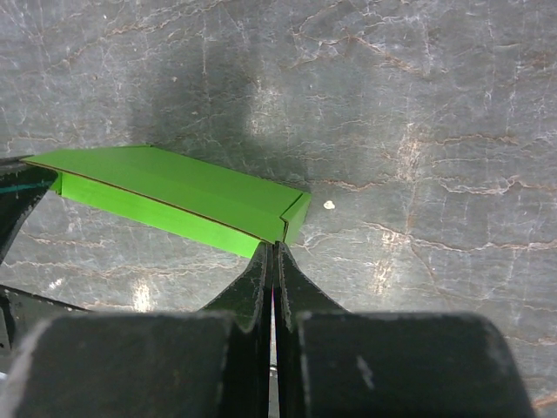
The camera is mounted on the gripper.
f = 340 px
Please say distance from gripper finger tip until the box at (227,209).
(a) 12 cm
(b) 3 cm
(c) 6 cm
(d) 24 cm

(b) 3 cm

